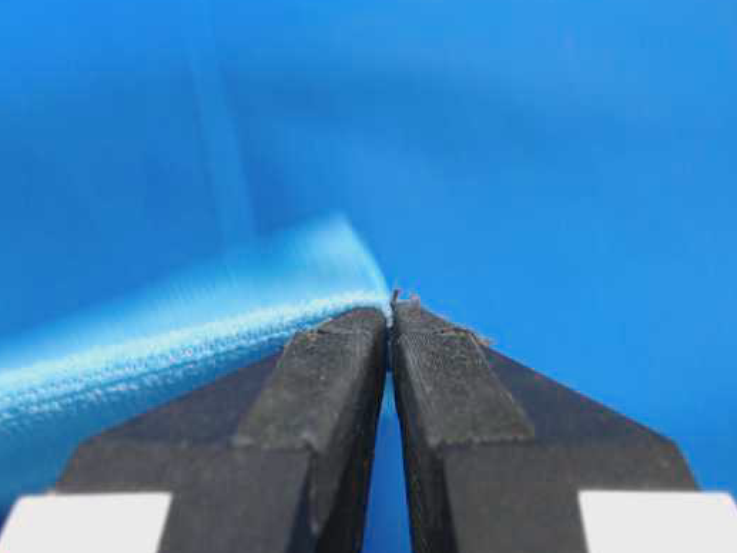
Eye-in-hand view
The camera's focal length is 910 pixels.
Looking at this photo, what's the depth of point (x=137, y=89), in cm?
27.3
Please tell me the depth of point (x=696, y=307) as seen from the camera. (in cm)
23.2
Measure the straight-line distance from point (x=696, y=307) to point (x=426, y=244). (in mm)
72
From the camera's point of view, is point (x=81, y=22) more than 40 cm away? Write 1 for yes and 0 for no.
0
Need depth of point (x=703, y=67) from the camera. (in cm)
25.5
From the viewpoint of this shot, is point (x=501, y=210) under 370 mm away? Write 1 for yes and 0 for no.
1
